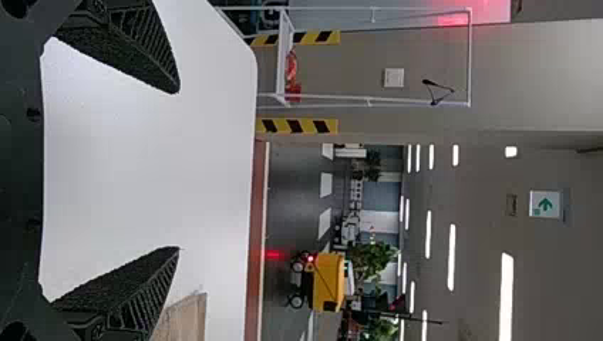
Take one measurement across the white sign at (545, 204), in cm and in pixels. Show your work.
Real span ≈ 20.9 cm
Edges: (545, 192), (545, 216)
Span in the image = 216 − 192 = 24 px
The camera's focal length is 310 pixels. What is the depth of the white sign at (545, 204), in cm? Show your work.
Depth = focal length × real span ÷ span in the image = 310 × 20.9 ÷ 24 = 270.0 cm
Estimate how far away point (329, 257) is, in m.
4.499
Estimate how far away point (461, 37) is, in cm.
196.9
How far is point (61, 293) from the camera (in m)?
0.233
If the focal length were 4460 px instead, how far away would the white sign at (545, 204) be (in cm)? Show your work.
Depth = focal length × real span ÷ span in the image = 4460 × 20.9 ÷ 24 = 3883.9 cm
